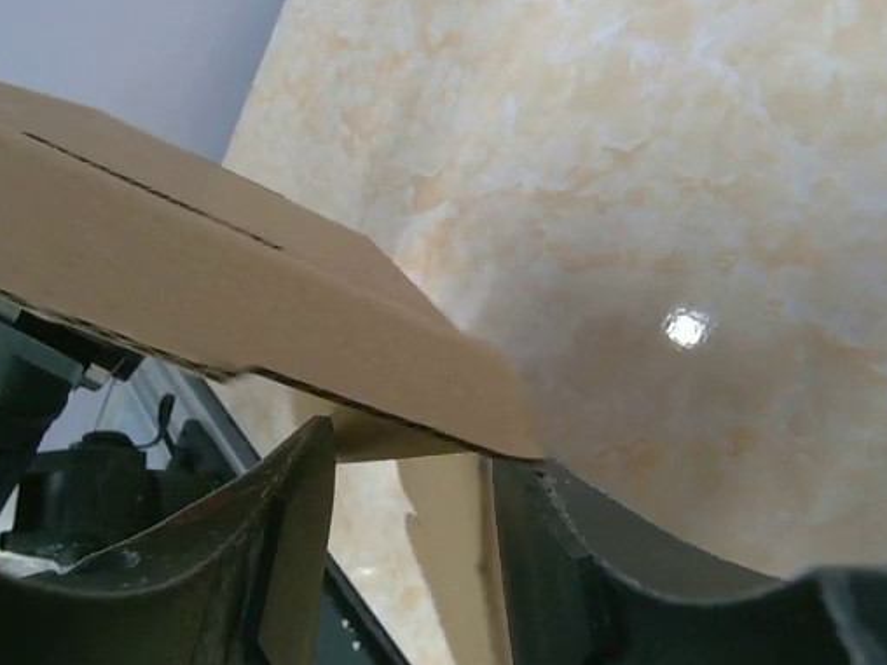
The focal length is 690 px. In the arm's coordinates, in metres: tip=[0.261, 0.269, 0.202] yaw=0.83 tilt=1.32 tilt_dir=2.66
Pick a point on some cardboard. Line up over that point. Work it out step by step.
Cardboard: pixel (9, 189)
Spot straight below the gripper: (748, 494)
Error right in the picture ≈ -0.009 m
Error up in the picture ≈ 0.027 m
Picture right, in the arm's axes = (cos(yaw), sin(yaw)) = (cos(0.83), sin(0.83)) = (0.675, 0.738)
Picture up, in the arm's axes = (-sin(yaw), cos(yaw)) = (-0.738, 0.675)
Move = error right * picture right + error up * picture up = -0.009 * (0.675, 0.738) + 0.027 * (-0.738, 0.675) = (-0.026, 0.012) m
Target = tip + move = (0.261, 0.269) + (-0.026, 0.012) = (0.235, 0.281) m
Length of the move = sqrt((-0.026)^2 + 0.012^2) = 0.029 m
Lined up before moving (within 0.02 m)? 0.029 >= 0.02, so no
